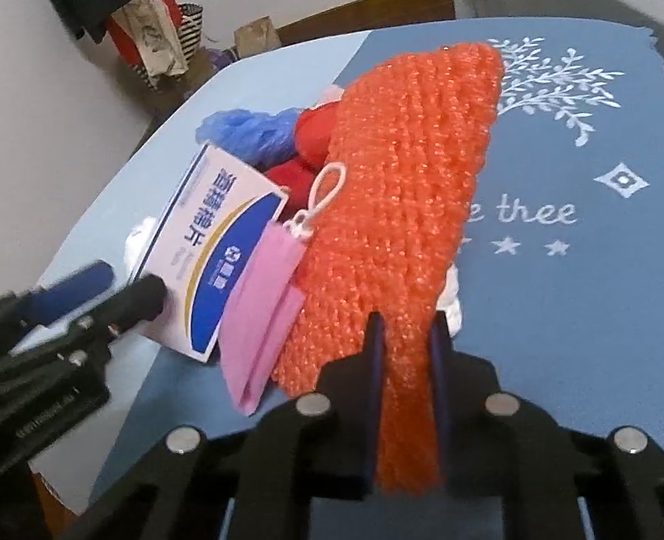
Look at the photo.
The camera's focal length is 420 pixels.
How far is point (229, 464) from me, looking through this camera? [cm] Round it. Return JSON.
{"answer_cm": 8}
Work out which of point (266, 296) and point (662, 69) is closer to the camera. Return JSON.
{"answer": "point (266, 296)"}
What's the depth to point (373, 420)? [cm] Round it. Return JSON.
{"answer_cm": 8}
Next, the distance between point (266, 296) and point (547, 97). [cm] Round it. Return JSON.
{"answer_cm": 25}
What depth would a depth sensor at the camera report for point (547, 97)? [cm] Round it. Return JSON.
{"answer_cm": 27}
